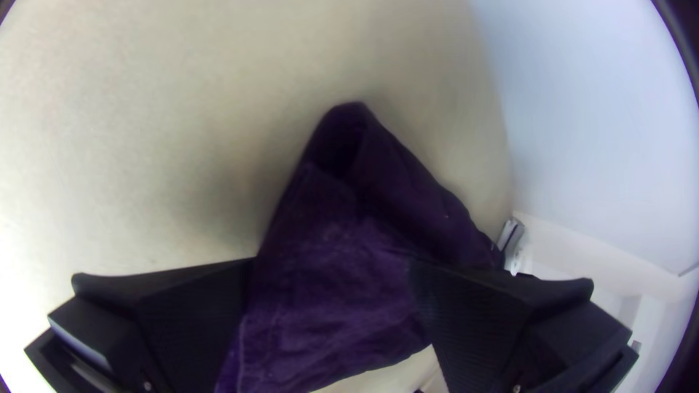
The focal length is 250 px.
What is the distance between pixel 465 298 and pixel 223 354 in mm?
85

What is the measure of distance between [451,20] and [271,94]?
0.682ft

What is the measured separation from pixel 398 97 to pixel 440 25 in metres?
0.10

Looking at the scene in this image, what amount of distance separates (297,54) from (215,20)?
0.04m

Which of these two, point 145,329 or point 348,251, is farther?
point 348,251

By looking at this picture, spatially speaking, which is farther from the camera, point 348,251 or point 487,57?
point 487,57

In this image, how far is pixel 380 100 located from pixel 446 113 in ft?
0.32

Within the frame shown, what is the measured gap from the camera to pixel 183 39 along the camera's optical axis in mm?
69

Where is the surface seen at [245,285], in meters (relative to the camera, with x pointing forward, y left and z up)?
(0.093, 0.035, -0.034)

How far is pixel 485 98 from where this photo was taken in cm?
26.7

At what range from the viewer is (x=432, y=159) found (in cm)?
20.3

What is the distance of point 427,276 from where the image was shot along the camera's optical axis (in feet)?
0.28

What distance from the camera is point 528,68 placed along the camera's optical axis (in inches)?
14.16

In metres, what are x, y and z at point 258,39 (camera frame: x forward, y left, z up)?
(0.088, 0.031, 0.069)

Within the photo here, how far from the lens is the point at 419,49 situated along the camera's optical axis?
6.14 inches

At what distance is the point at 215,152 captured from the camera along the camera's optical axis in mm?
92

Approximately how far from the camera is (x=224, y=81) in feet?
0.28

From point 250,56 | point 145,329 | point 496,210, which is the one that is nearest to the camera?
point 145,329

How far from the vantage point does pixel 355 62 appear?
0.407 feet

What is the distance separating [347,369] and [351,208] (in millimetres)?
152

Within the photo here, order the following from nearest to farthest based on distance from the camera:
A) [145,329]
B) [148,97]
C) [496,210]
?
[145,329] → [148,97] → [496,210]

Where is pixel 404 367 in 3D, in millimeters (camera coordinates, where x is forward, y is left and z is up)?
(356, -127, -291)

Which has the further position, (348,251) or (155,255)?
(348,251)
